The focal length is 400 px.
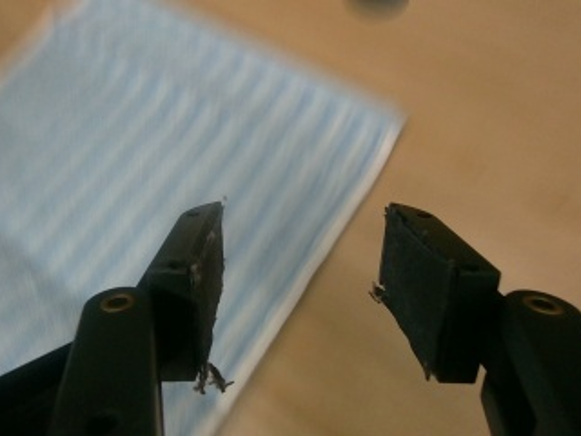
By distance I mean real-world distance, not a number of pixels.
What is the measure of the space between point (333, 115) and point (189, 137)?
9.5cm

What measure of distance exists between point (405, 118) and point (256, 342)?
0.553 feet

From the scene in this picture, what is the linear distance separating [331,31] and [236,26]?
0.069 metres

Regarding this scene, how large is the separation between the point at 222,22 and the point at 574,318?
288mm

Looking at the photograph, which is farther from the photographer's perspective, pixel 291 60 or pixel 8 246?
pixel 291 60

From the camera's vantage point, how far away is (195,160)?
0.817 ft

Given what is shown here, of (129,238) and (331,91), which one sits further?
(331,91)

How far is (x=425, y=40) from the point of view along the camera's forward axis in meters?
0.284

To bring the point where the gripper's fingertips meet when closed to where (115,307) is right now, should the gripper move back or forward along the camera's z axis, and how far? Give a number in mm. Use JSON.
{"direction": "back", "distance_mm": 46}

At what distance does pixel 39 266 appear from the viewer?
0.738 ft

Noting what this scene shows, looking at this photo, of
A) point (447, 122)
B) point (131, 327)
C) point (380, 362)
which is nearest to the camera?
point (131, 327)

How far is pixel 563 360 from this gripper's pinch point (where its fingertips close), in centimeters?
6.8

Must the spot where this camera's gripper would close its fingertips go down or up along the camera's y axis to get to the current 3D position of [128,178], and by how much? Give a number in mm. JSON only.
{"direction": "up", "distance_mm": 31}

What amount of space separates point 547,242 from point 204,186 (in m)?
0.204

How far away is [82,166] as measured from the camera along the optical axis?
0.809 ft

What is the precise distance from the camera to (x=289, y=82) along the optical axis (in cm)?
27.0

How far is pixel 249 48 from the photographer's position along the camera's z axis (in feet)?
0.914

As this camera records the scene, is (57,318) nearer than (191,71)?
Yes

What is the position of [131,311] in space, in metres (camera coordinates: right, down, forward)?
(-0.027, 0.016, 0.065)

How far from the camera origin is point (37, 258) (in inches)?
8.91

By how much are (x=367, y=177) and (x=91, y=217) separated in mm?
172

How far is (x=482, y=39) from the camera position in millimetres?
286

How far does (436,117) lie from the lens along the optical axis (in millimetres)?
263

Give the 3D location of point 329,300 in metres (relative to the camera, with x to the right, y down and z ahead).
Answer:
(0.021, 0.046, 0.222)

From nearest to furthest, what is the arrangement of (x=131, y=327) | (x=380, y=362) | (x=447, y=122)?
(x=131, y=327)
(x=380, y=362)
(x=447, y=122)

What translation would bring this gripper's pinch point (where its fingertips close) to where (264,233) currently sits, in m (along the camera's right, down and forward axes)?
(-0.017, 0.003, 0.122)

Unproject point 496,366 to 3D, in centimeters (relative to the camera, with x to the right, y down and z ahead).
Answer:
(3.6, 2.6, 7.1)
